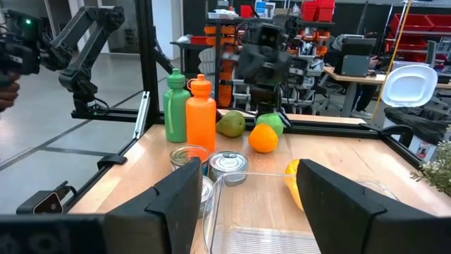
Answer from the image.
Query: How much lateral travel brings the tool tip in line with the can located at (229,161)? Measure in millimetres.
Result: 5 mm to the left, approximately.
Query: Gripper needs to face the yellow pepper. What's the shift across and up/down? Measure in millimetres.
Result: Approximately 110 mm to the right and 197 mm down.
Query: What is the remaining forward travel for the fingers to reach the can located at (229,161)? Measure in millimetres.
Result: Approx. 337 mm.
Query: Is the bottle located at (201,104) left or right of the robot hand?
Result: My answer: left.
Query: how much further does the gripper need to advance to be level with the bottle located at (201,104)
Measure in millimetres.
Result: Close to 416 mm.
